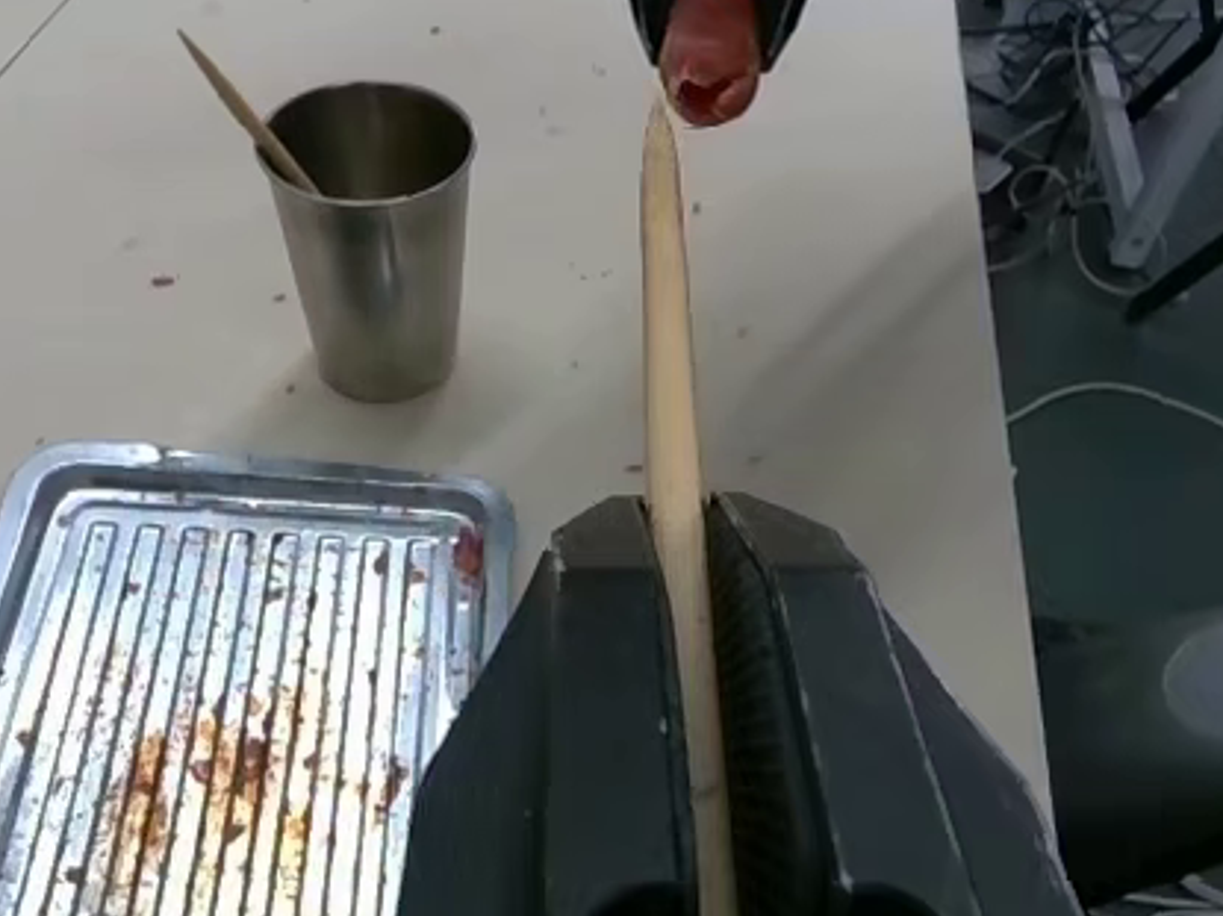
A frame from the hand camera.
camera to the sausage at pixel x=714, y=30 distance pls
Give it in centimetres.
It's roughly 17.4 centimetres from the lens.

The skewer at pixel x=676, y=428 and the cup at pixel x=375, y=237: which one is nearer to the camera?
That's the skewer.

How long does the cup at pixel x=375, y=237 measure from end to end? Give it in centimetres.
About 9.4 centimetres, I think.

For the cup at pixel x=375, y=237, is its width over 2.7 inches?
No

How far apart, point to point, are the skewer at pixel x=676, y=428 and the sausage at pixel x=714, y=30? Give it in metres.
About 0.096 metres apart.

